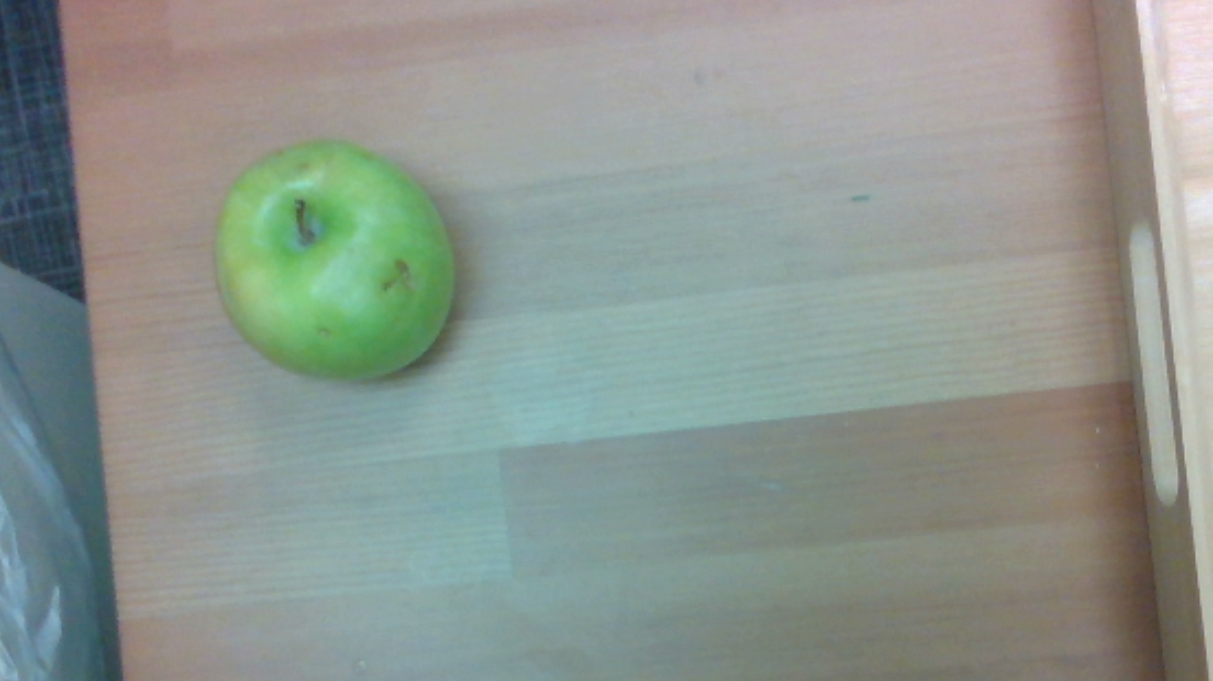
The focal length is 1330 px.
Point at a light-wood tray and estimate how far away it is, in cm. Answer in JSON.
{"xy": [1159, 420], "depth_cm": 41.6}
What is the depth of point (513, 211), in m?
0.445
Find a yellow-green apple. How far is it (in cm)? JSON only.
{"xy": [335, 262], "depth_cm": 38.7}
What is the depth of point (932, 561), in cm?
43.8
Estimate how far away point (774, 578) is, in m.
0.440
